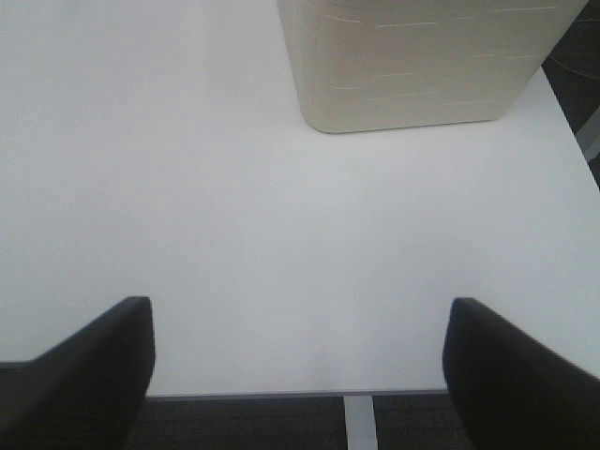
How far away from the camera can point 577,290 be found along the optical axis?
1.232ft

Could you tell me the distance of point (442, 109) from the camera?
43.7 centimetres

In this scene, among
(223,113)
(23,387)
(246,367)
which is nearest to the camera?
(23,387)

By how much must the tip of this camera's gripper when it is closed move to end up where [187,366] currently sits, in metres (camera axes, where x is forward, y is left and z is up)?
(0.212, 0.080, -0.080)

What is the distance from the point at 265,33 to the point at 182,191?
0.233 metres

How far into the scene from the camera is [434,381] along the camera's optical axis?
0.333m

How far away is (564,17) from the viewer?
13.85 inches

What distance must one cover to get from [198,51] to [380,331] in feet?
1.166

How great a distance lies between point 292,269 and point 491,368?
0.283 metres

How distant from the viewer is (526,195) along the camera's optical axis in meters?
0.426

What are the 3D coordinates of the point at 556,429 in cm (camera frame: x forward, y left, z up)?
(7.5, -4.1, -3.5)

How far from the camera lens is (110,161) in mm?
429

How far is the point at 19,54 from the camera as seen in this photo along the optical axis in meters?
0.503

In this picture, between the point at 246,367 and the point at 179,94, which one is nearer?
the point at 246,367

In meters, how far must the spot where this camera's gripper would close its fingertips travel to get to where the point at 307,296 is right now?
0.246

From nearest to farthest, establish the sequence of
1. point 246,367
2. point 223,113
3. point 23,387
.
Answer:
point 23,387, point 246,367, point 223,113

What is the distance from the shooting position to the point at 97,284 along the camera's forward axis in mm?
364

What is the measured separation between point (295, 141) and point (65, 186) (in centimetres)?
20.9

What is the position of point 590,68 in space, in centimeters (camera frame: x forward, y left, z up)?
(158.5, -97.0, 46.8)

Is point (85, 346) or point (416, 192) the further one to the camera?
point (416, 192)

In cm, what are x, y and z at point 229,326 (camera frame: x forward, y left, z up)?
(34.8, 5.3, -8.7)

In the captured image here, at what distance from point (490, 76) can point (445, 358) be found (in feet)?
1.126

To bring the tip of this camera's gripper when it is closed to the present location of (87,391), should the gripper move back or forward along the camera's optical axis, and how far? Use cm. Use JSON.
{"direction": "back", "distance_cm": 3.5}

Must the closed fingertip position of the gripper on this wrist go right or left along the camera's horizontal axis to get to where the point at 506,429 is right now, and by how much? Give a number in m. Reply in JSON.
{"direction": "right", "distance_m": 0.040}

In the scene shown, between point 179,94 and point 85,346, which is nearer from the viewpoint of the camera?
point 85,346

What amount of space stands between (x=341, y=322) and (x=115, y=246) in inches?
7.53

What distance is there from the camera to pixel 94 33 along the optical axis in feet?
1.726
